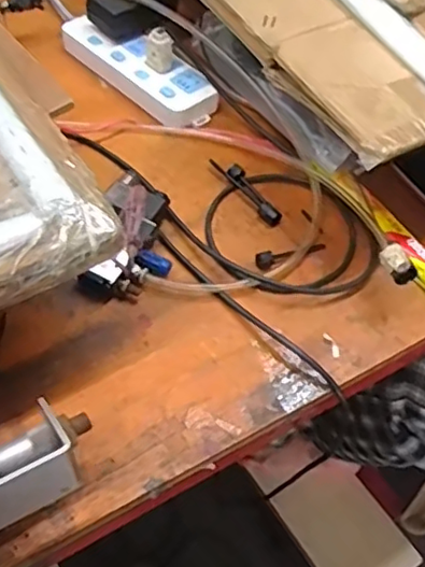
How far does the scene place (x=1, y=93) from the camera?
504 mm

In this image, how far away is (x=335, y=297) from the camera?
1.922ft

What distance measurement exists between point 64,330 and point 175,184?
0.656 ft

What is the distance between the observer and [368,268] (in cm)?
60.5

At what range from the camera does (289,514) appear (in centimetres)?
103.2

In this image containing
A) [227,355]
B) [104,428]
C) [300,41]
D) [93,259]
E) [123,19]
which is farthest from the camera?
[123,19]

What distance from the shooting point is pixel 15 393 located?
50.1 centimetres

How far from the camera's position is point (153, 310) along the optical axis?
55.7 centimetres

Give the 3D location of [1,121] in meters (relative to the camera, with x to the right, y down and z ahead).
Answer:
(-0.155, -0.119, 0.474)

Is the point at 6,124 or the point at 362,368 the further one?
the point at 362,368

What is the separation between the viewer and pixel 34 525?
44.1 cm

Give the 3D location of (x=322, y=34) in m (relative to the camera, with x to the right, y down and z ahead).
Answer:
(0.101, -0.229, 0.607)

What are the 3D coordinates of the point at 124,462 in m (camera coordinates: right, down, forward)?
(-0.066, 0.133, 0.475)

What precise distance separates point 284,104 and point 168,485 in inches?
16.03

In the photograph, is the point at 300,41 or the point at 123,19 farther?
the point at 123,19

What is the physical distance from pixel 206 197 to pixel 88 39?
0.838ft

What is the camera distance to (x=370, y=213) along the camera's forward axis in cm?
63.9

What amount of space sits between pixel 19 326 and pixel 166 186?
0.689ft

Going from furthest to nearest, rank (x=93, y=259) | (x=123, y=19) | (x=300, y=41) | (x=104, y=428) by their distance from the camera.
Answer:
(x=123, y=19), (x=300, y=41), (x=104, y=428), (x=93, y=259)

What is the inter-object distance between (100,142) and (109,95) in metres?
0.081

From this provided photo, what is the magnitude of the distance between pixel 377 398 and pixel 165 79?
0.417 meters

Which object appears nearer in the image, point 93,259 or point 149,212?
point 93,259

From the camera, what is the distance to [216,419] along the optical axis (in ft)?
1.647
